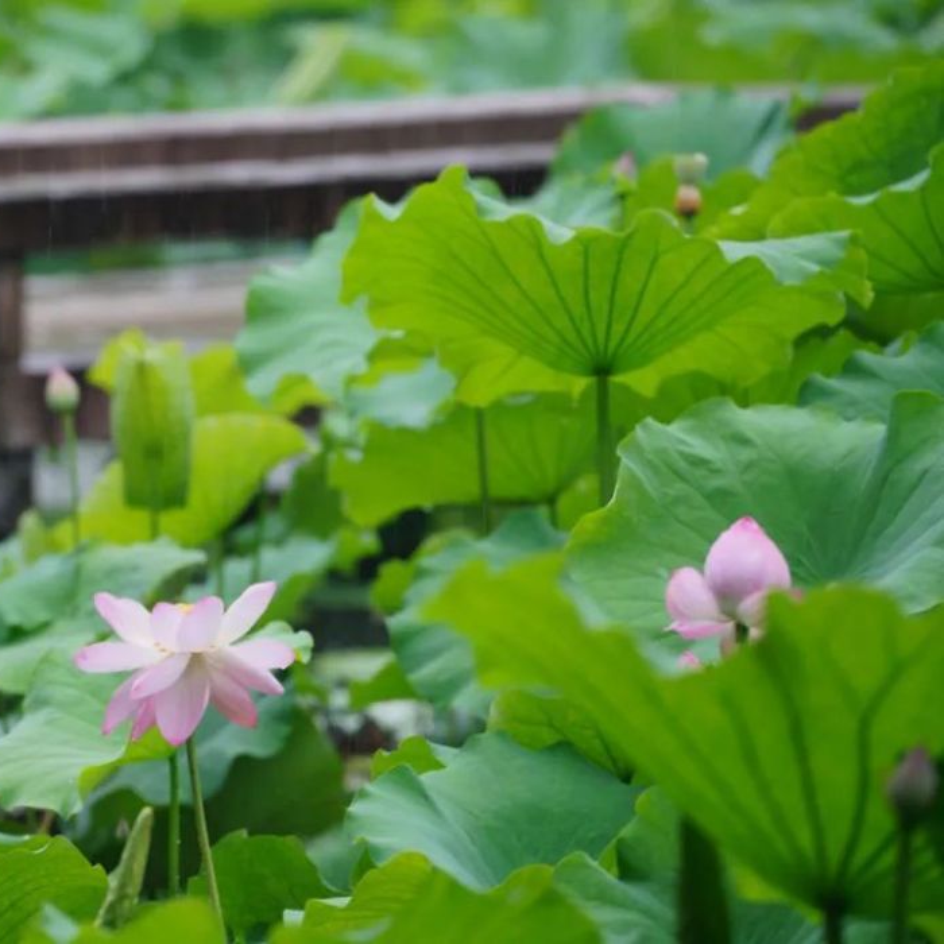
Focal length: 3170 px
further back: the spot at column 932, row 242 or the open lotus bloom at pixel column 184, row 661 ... The spot at column 932, row 242.
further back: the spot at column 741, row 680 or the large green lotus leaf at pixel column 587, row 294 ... The large green lotus leaf at pixel column 587, row 294.
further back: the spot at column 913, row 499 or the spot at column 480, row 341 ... The spot at column 480, row 341.
